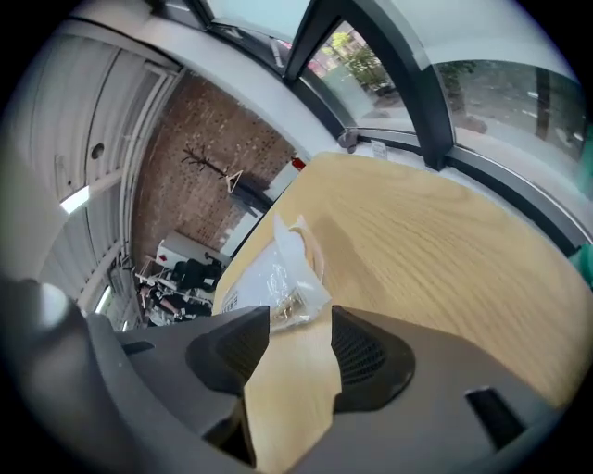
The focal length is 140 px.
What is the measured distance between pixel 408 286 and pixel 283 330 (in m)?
0.14

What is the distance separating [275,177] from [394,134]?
2007 millimetres

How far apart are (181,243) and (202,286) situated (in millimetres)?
1123

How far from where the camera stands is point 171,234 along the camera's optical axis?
2292 millimetres

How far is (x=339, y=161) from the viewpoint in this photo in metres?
0.23

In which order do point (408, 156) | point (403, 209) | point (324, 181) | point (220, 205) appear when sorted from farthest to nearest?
point (220, 205)
point (408, 156)
point (324, 181)
point (403, 209)

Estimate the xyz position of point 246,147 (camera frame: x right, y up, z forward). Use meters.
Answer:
(-0.786, 1.424, 1.883)

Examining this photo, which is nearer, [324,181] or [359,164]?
[359,164]

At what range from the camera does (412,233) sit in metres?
0.10

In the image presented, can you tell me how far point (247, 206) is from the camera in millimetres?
2183

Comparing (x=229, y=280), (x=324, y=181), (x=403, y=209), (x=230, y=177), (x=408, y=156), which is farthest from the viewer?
(x=230, y=177)

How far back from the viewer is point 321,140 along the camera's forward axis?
105.4 cm

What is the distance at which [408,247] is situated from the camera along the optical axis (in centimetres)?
9.3

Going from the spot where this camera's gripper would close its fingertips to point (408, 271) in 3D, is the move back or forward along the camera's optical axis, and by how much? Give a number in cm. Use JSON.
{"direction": "back", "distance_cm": 2.0}

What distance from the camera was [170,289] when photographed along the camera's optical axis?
2641 millimetres

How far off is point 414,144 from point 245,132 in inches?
86.08

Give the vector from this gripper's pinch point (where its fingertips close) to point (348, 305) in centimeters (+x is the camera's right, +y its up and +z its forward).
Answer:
(5.1, -0.4, 0.4)

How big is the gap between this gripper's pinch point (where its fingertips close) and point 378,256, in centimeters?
8.6

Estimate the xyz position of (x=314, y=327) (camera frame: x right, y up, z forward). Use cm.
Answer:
(1.7, -8.7, 12.5)

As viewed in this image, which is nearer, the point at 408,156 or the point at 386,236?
the point at 386,236

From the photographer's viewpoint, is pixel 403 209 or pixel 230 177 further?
pixel 230 177

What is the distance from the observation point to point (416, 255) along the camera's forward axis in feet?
0.28

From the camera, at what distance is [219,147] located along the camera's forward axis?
1.78 metres

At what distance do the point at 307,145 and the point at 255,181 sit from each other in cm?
136.2

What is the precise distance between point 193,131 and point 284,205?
250.7 centimetres

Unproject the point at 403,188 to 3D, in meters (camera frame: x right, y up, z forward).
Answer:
(0.106, 0.051, 0.116)

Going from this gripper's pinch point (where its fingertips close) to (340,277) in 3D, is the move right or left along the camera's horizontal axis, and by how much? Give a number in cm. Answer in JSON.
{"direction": "right", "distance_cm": 4.9}
